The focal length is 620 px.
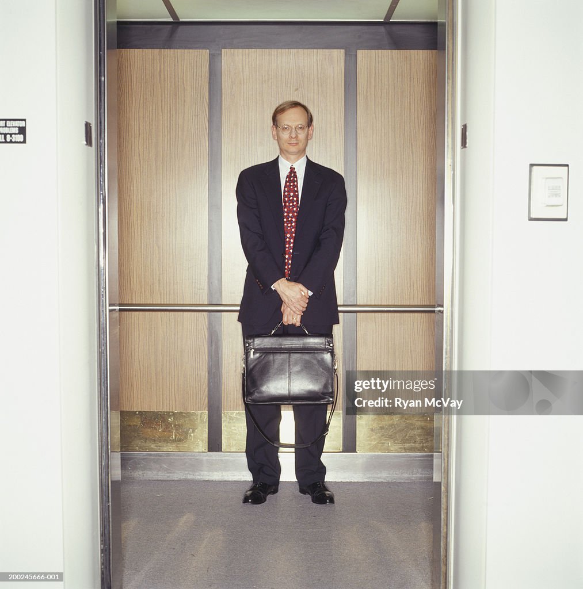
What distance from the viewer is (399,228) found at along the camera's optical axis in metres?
3.37

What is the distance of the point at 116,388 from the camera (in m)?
1.96

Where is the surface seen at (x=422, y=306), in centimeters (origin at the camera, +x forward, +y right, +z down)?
(333, 70, 7)

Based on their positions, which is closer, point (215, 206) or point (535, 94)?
point (535, 94)

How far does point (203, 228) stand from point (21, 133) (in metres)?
1.71

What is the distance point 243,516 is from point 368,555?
64 centimetres

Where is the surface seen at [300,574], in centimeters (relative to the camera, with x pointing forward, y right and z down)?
(226, 3, 102)

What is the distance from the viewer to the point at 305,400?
2.69 meters

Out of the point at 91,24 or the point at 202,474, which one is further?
the point at 202,474

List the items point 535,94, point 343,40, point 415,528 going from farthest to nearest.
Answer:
point 343,40, point 415,528, point 535,94

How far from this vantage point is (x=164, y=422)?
339 centimetres

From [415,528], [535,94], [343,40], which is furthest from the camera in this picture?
[343,40]

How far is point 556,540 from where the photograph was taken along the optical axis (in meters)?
1.73

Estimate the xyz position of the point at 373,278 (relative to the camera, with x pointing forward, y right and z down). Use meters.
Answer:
(3.39, 0.45, -0.09)

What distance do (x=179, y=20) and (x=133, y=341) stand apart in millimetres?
1730

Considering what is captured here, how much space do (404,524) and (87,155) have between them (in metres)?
2.01

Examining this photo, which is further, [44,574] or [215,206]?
[215,206]

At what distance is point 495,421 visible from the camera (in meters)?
1.72

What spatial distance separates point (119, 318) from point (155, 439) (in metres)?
0.69

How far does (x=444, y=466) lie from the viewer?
188 cm

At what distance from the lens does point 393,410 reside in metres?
3.43

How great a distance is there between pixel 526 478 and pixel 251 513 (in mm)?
1468

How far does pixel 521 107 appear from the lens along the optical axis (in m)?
1.66
